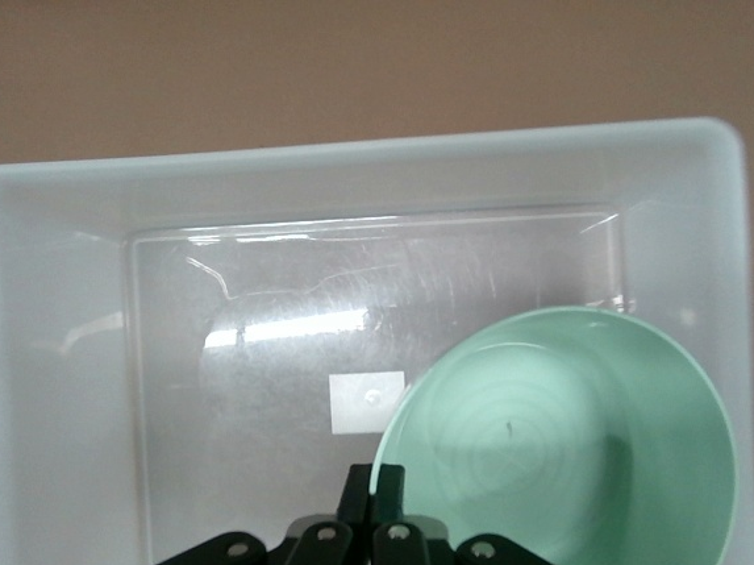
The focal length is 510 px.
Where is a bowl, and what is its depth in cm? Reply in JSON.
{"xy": [574, 448], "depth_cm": 20.2}
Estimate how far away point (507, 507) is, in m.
0.20
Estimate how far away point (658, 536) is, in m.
0.17
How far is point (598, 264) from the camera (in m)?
0.30
